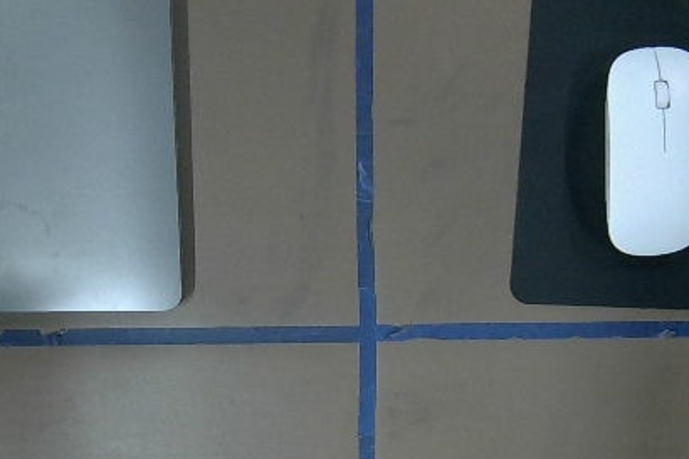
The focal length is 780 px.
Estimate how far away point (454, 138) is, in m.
0.439
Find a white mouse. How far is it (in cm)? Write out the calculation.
Location: (659, 103)
Endpoints: (659, 47), (659, 254)
Size in pixels = 254 − 47 = 207 px
Physical size ≈ 11.1 cm
Depth = focal length × physical size ÷ size in pixels = 780 × 11.1 ÷ 207 = 41.8 cm
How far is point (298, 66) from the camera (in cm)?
43.0
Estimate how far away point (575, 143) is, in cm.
44.1
